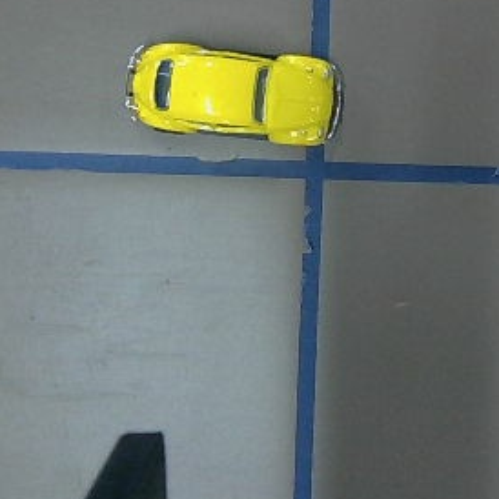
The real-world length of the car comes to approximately 11 cm.
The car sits 44 cm from the camera.
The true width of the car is 4 cm.
